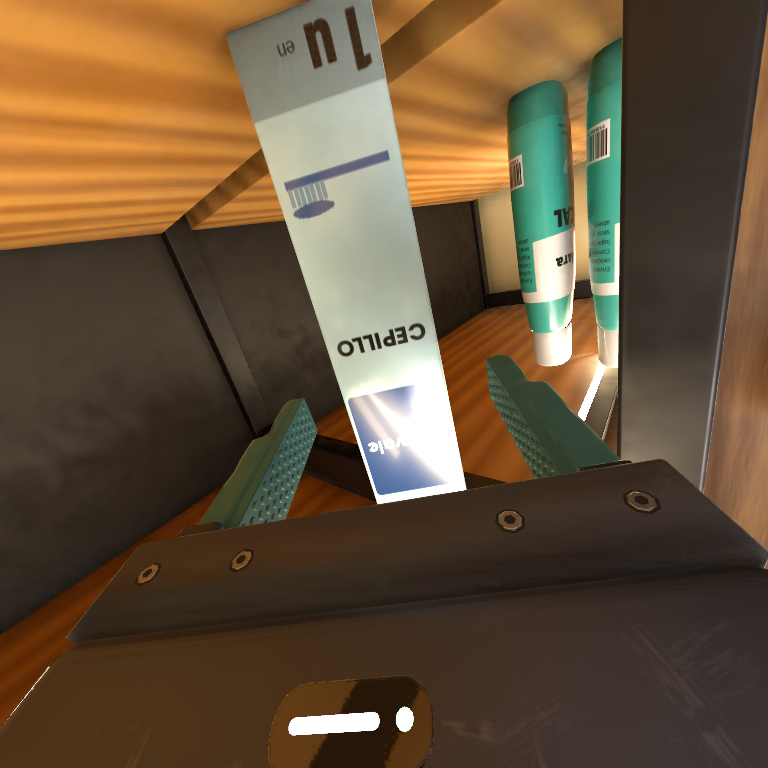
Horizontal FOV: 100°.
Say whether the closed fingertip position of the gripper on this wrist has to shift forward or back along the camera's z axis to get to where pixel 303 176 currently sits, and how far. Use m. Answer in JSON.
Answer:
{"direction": "back", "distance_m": 0.031}

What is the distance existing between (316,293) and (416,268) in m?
0.044

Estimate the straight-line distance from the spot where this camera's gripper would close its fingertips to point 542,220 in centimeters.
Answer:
19.5

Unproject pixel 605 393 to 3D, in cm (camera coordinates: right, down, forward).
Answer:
(24.0, 1.0, 34.8)

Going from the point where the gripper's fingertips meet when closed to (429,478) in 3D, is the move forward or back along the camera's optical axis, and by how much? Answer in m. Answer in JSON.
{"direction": "forward", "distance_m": 0.019}

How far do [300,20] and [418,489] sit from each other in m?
0.195

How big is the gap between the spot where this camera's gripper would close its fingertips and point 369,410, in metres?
0.015

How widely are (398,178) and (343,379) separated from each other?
0.085 meters

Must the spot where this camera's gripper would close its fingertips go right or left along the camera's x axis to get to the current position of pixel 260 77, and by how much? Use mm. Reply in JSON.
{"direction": "left", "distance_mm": 48}

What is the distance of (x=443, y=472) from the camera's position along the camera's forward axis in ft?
0.555

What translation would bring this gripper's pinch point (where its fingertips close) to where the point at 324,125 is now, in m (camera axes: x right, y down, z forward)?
(-0.027, -0.099, -0.037)

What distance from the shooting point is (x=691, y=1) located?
8.6 centimetres

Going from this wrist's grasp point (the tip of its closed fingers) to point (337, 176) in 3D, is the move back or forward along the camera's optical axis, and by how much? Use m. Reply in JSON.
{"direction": "back", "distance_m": 0.031}

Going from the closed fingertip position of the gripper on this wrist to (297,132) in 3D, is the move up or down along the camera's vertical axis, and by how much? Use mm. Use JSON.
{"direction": "up", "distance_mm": 97}

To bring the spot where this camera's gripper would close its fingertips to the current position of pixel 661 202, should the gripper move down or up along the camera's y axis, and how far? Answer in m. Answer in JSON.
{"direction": "up", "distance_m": 0.066}

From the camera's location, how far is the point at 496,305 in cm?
92.7

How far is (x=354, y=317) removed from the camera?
14.1cm

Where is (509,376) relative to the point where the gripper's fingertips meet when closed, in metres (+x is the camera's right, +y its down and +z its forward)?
(0.042, -0.009, -0.030)

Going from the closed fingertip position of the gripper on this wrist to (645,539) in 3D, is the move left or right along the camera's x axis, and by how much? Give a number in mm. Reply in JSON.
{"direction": "right", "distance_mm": 32}

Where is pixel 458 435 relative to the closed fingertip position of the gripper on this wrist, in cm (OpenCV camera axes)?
(8.1, 5.4, 22.0)
